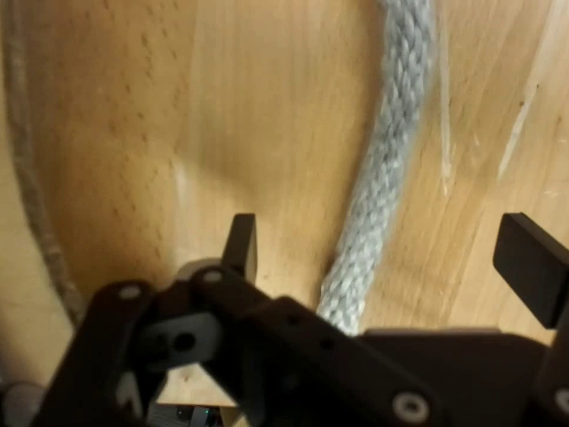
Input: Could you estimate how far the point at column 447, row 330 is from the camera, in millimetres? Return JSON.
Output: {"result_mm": 95}
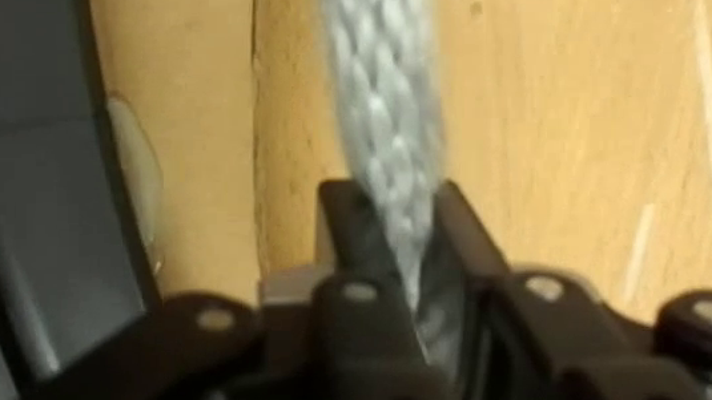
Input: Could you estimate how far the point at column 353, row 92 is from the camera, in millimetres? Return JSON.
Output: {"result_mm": 158}
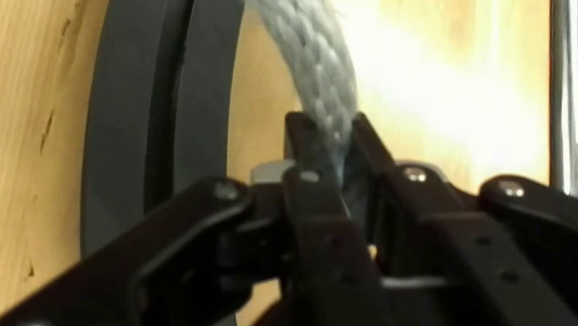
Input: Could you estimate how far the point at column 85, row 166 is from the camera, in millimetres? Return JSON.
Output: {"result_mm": 235}
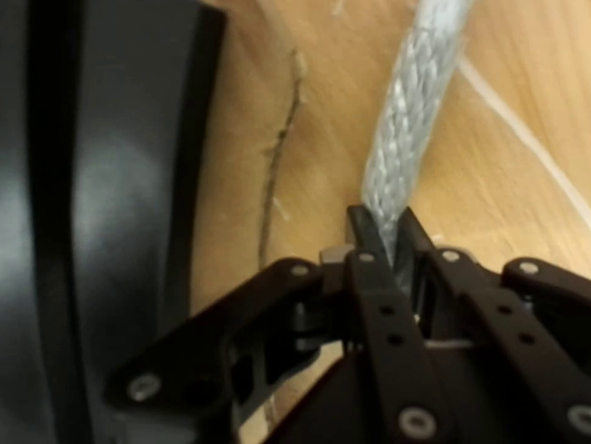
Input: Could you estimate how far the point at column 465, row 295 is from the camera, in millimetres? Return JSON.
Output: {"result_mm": 103}
